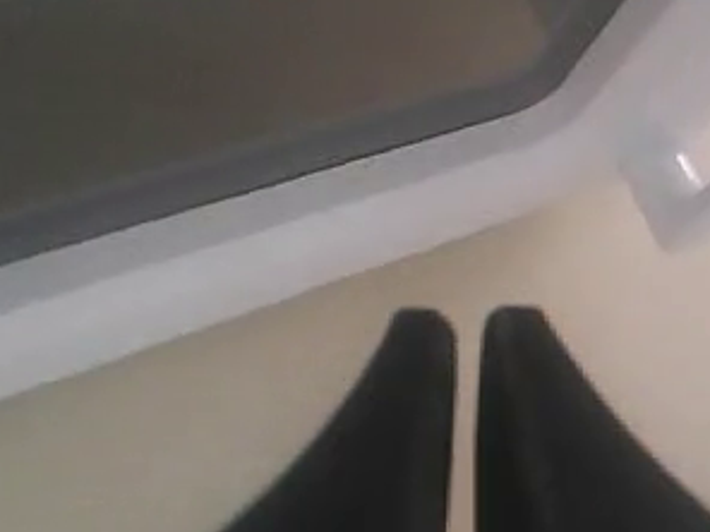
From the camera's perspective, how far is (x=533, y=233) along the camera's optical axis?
35.9 centimetres

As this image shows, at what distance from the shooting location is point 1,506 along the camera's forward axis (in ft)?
0.99

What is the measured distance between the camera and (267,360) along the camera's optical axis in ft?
1.07

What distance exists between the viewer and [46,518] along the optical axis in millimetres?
301

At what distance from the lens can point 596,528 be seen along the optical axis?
7.8 cm

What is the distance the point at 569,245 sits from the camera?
360 millimetres

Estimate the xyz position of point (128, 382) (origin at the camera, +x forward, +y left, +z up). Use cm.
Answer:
(31.7, 5.7, -2.9)

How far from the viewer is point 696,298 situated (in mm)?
362

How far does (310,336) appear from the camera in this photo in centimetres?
33.1

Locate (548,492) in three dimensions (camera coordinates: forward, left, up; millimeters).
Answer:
(84, -14, -16)

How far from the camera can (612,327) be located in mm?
352
